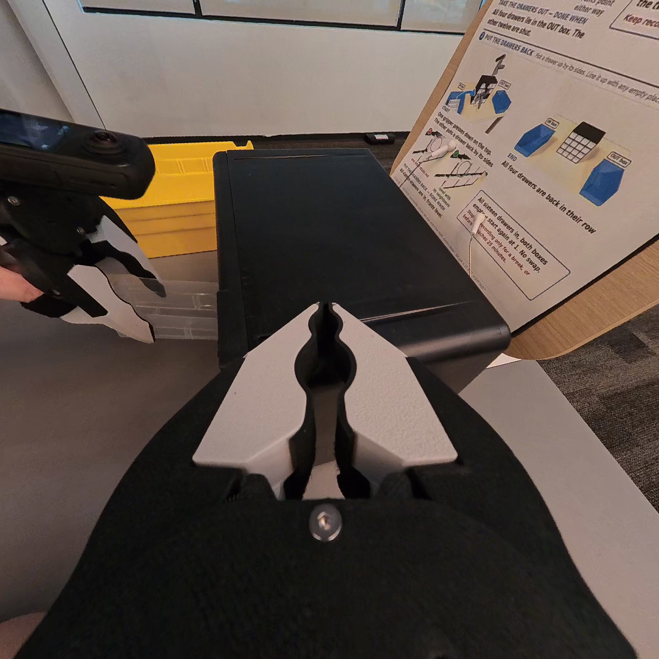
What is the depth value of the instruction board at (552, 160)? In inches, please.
9.0 in
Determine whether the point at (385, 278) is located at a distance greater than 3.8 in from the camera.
yes
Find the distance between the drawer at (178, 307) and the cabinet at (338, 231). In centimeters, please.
21.6 cm
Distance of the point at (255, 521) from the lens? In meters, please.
0.050 m
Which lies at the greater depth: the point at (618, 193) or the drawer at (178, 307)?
the drawer at (178, 307)
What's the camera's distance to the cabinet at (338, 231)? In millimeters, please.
202 mm
